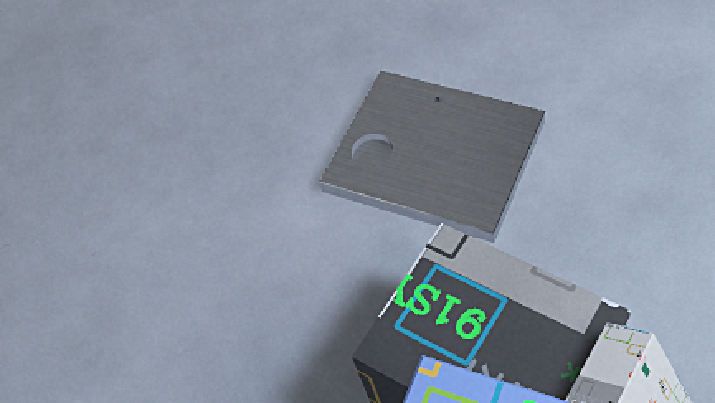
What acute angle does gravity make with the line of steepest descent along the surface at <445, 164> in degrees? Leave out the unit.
90

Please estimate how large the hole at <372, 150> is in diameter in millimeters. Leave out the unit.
22

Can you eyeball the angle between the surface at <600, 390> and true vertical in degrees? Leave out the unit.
63

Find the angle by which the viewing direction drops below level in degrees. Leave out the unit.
55

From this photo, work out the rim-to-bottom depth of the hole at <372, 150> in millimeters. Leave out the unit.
5

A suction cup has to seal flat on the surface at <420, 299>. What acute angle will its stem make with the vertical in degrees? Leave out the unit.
0

